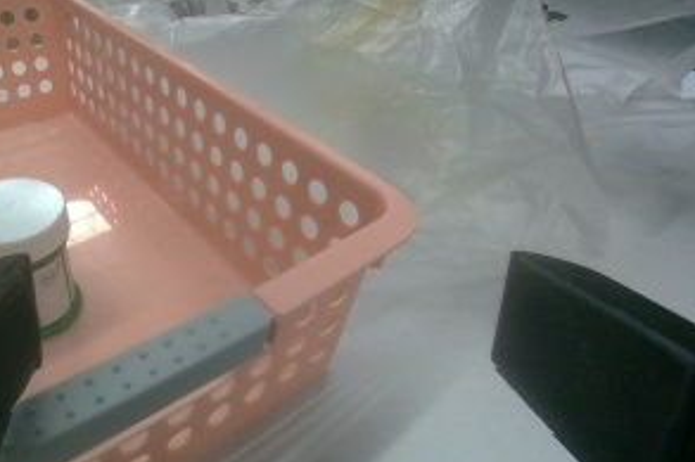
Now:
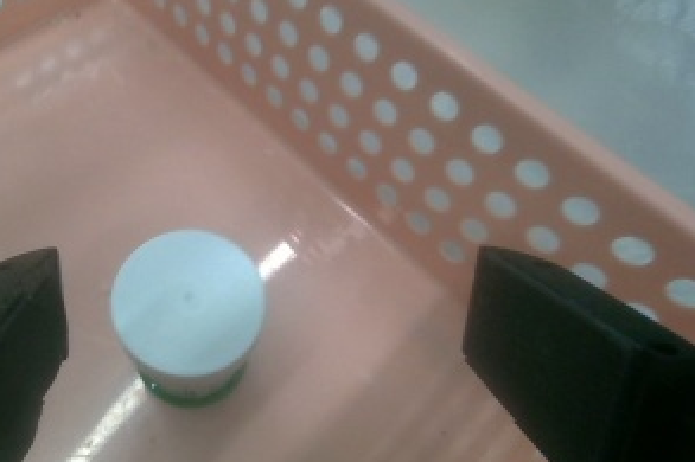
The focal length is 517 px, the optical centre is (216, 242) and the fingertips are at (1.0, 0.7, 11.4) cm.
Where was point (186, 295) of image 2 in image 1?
[8, 204]
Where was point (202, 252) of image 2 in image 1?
[31, 188]
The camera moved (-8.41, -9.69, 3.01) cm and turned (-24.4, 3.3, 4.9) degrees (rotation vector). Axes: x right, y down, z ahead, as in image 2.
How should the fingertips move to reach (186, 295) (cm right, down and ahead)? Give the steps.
Same point in image 1: (8, 204)
Lens distortion: small
Without the rotation = (8, 204) rotated by (24.4, -3.3, -4.9) degrees = (-71, -21)
Parallax in y = -21 - 295 = -316 px
Pixels from centre = -21 - 242 = -263 px
Depth = (focal length × move down - pixels from centre × move ahead) / parallax = (517 × (-9.69) - (-263) × 3.01) / (-316) = (-5009.73 - (-791.63)) / (-316) = -4218.1 / (-316) = 13.3 cm
Right of the camera = (x - centre x) × depth / focal length = (186 - 216) × 13.3 / 517 = -0.8 cm
Down from the camera = (y - centre y) × depth / focal length = (295 - 242) × 13.3 / 517 = 1.4 cm
Offset = (right, down, depth) - fingertips = (-0.8, 1.4, 13.3) - (1.0, 0.7, 11.4) = (-1.8, 0.7, 1.9) cm
Is that point where the fingertips would close? no
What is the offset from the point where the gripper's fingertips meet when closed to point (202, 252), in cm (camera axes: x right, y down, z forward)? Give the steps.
Same point in image 1: (31, 188)
Lens distortion: small
Without the rotation = (31, 188) rotated by (24.4, -3.3, -4.9) degrees = (-49, -44)
Parallax in y = -44 - 252 = -296 px
Pixels from centre = -44 - 242 = -286 px
Depth = (focal length × move down - pixels from centre × move ahead) / parallax = (517 × (-9.69) - (-286) × 3.01) / (-296) = (-5009.73 - (-860.86)) / (-296) = -4148.87 / (-296) = 14.0 cm
Right of the camera = (x - centre x) × depth / focal length = (202 - 216) × 14.0 / 517 = -0.4 cm
Down from the camera = (y - centre y) × depth / focal length = (252 - 242) × 14.0 / 517 = 0.3 cm
Offset = (right, down, depth) - fingertips = (-0.4, 0.3, 14.0) - (1.0, 0.7, 11.4) = (-1.4, -0.4, 2.6) cm
Is that point where the fingertips would close? no
